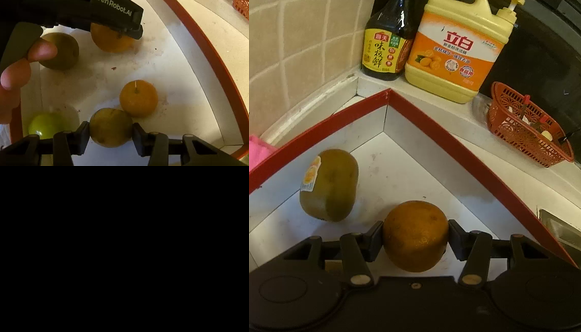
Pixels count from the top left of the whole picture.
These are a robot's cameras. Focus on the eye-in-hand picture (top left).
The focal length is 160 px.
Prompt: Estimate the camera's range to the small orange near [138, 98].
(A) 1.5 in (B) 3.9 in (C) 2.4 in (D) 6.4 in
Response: (D) 6.4 in

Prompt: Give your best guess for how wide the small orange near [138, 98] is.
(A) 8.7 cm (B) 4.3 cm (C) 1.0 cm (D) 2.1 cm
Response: (B) 4.3 cm

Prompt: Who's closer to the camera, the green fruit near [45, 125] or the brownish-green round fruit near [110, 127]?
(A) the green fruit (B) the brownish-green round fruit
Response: (B) the brownish-green round fruit

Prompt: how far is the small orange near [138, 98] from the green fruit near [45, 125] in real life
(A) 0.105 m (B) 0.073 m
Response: (A) 0.105 m

